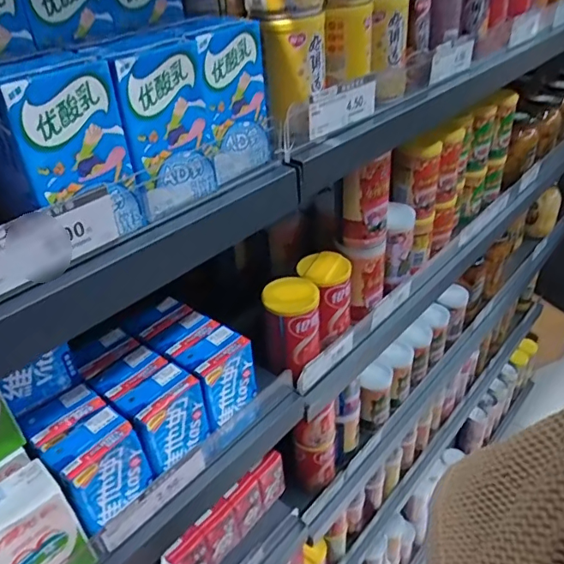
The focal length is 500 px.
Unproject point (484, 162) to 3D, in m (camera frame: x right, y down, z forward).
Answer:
(0.347, -0.205, 0.863)

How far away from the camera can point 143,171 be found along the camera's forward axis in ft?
1.081

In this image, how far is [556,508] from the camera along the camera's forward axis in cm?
26.6

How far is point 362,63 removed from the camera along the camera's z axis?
19.09 inches

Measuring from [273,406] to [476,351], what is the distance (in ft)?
2.905

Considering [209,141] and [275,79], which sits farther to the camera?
[275,79]

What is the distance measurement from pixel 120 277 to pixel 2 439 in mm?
155

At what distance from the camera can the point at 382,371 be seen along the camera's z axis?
0.872 m

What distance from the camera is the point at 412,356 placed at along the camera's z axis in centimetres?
92.4

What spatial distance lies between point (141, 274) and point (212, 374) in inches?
4.67

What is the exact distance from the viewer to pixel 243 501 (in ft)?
2.267

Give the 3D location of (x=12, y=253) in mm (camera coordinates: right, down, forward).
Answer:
(-147, -16, 275)

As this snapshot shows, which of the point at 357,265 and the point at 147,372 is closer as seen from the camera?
the point at 147,372

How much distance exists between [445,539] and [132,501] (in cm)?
26.0

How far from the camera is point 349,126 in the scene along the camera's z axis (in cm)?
48.0

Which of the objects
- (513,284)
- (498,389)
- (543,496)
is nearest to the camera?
(543,496)

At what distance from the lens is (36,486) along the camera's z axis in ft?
1.237

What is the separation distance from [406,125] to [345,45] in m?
0.384

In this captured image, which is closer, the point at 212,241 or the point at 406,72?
the point at 212,241

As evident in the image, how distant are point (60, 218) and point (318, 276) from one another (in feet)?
1.160

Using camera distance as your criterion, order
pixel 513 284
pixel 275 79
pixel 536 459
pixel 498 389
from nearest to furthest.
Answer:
pixel 536 459 < pixel 275 79 < pixel 513 284 < pixel 498 389

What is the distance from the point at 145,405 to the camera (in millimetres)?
433

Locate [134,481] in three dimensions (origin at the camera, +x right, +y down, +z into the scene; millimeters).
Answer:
(-129, 174, 439)
